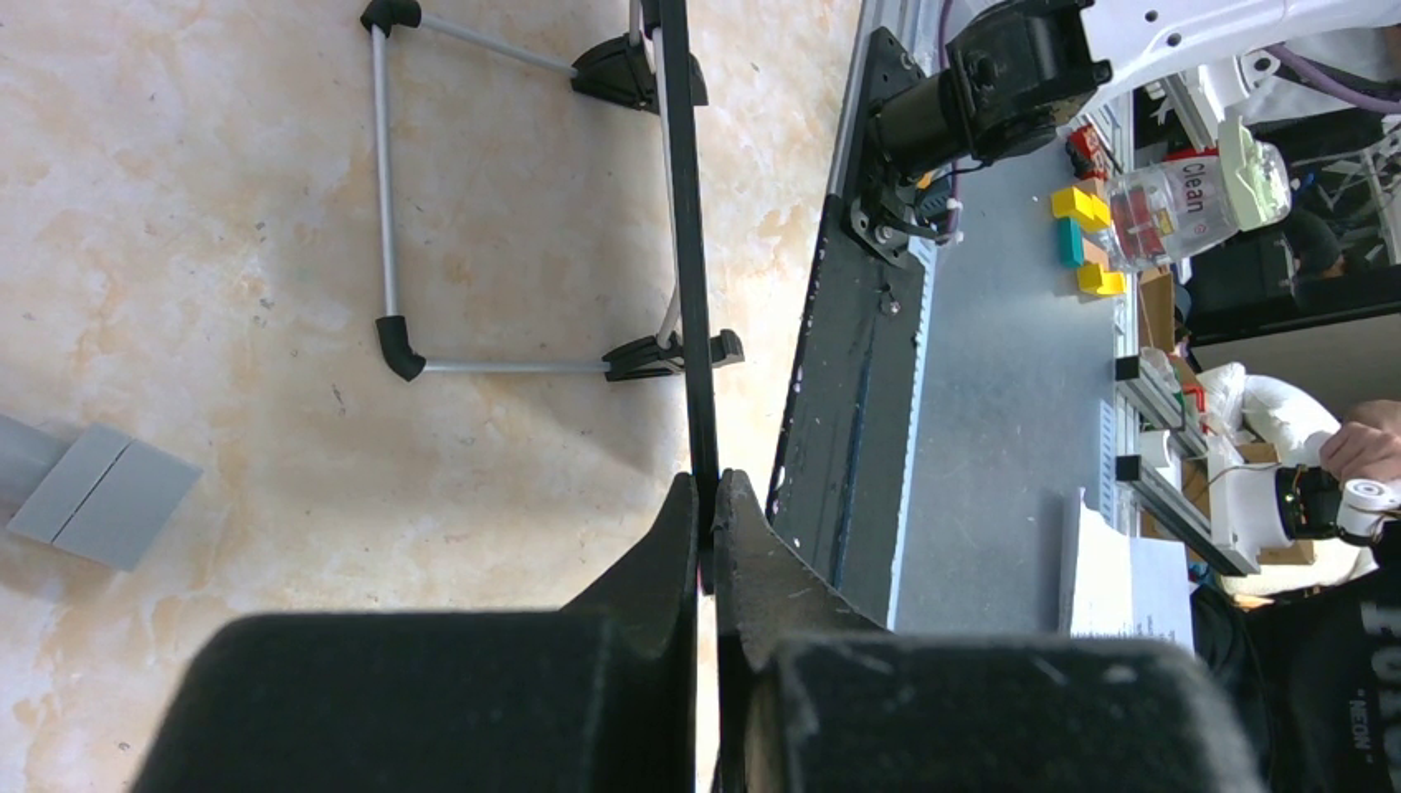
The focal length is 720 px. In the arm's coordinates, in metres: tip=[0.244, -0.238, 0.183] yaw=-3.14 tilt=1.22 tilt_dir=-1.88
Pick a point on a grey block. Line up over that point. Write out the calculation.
Grey block: pixel (99, 493)
Going straight down, the gripper lands at: (428, 527)
Error right in the picture ≈ -0.100 m
Error up in the picture ≈ 0.003 m
Picture right, in the arm's axes = (cos(yaw), sin(yaw)) = (cos(-3.14), sin(-3.14)) = (-1.000, -0.002)
Picture up, in the arm's axes = (-sin(yaw), cos(yaw)) = (0.002, -1.000)
Move = error right × picture right + error up × picture up = -0.100 × (-1.000, -0.002) + 0.003 × (0.002, -1.000) = (0.100, -0.003) m
New position = tip + move = (0.244, -0.238) + (0.100, -0.003) = (0.344, -0.241) m
Distance to move = √(0.100² + (-0.003)²) = 0.100 m
Lined up already (within 0.02 m)? 0.100 ≥ 0.02, so no
